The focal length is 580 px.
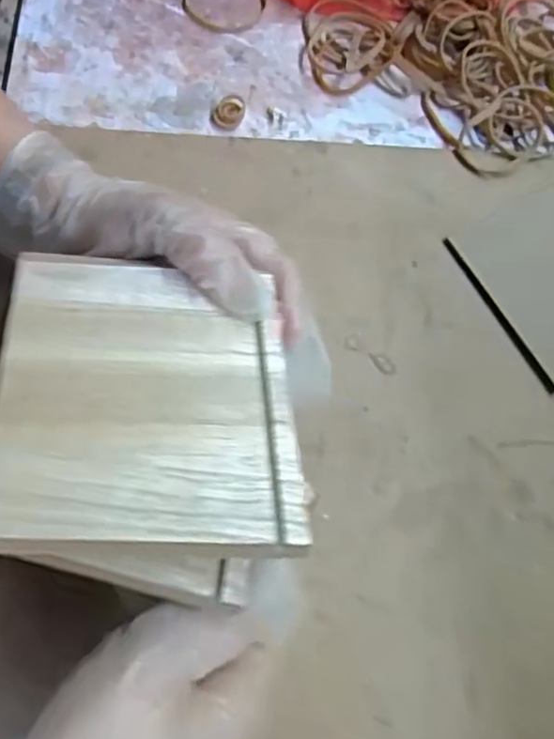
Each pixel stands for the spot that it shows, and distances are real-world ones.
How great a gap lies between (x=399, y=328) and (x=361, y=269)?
4.1 centimetres

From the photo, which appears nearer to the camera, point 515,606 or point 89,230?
point 89,230

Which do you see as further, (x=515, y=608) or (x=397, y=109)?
(x=397, y=109)

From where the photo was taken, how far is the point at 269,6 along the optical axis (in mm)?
413

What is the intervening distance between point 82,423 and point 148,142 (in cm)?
22.9

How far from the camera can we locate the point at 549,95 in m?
0.436

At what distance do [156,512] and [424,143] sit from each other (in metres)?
0.331

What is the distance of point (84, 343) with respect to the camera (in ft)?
0.732

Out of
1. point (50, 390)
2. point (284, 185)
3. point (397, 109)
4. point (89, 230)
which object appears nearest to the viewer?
point (50, 390)

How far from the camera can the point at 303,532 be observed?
0.224 meters

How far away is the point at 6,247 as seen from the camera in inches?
11.39

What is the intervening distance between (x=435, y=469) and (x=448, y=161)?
0.202 metres

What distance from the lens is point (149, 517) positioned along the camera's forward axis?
209 mm

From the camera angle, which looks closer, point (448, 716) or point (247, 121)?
point (448, 716)

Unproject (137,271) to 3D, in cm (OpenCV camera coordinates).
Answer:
(-6.0, -4.2, 24.2)

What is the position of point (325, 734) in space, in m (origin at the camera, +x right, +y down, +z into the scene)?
(0.013, 0.150, 0.329)

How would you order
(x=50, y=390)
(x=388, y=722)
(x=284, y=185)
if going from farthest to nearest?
(x=284, y=185), (x=388, y=722), (x=50, y=390)

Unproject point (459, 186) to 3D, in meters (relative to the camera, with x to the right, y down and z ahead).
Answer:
(0.121, -0.129, 0.413)

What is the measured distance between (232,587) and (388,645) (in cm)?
14.2

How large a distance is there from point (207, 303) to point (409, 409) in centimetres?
17.3

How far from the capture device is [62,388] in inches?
8.48

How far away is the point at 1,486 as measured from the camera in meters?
0.197

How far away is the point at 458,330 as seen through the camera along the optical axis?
0.394 meters
